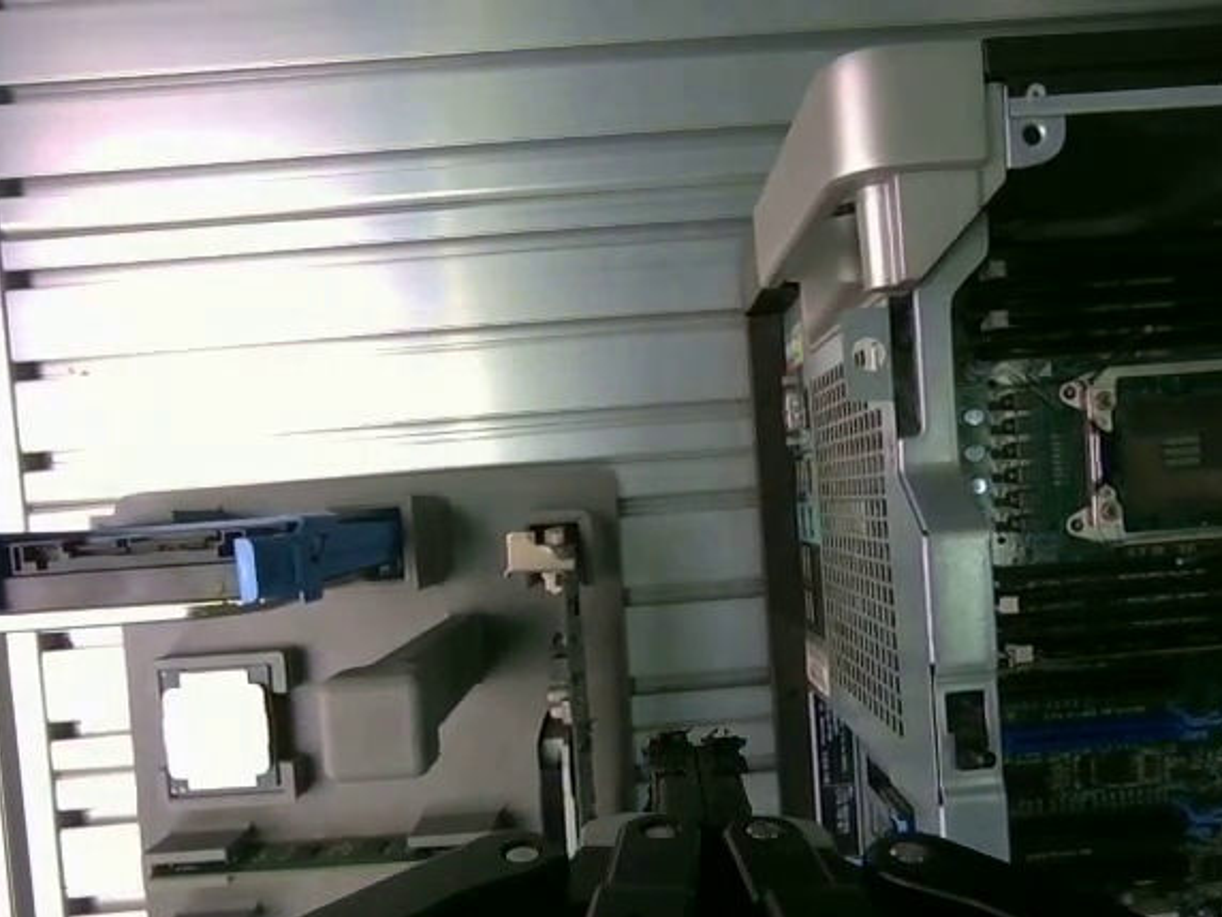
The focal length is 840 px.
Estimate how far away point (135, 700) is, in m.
0.365
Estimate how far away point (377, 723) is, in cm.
22.8
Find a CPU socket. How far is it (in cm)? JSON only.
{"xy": [1184, 437], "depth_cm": 35.4}
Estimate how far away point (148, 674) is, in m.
0.364
